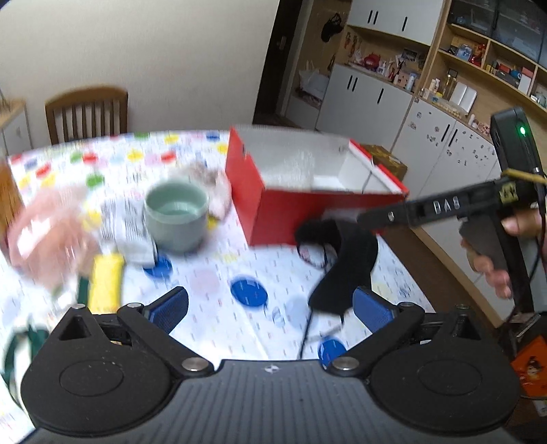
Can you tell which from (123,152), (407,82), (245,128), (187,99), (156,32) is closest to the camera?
(245,128)

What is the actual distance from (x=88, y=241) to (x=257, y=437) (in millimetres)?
332

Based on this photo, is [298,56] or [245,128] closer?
[245,128]

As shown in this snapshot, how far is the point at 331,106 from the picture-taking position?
238.3cm

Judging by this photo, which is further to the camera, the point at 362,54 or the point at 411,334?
the point at 362,54

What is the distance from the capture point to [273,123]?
292.9 centimetres

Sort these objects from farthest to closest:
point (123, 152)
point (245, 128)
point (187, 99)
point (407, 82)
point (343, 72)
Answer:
1. point (343, 72)
2. point (407, 82)
3. point (187, 99)
4. point (123, 152)
5. point (245, 128)

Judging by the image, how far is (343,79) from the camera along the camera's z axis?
215.5cm

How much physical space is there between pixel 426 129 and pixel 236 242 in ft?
6.19

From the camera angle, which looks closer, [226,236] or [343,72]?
[226,236]

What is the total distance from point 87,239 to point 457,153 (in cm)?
201.1

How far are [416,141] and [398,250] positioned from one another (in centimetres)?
86.4

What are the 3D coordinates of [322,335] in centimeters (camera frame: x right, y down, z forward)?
(6.4, 13.3, 29.3)

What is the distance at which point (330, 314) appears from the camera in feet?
1.04

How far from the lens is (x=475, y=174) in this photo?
1.32m

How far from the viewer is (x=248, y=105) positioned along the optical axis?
53.45 inches

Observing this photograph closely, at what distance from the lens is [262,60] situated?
1189mm

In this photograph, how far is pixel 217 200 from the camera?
418 mm

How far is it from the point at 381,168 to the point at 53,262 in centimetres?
55.5

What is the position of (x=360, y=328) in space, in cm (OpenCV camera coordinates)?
(12.0, 13.4, 30.9)

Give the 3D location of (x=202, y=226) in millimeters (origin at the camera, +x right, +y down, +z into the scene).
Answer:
(-89, -2, 322)

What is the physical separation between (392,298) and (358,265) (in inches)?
4.82

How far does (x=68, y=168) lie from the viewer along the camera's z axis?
0.42 metres
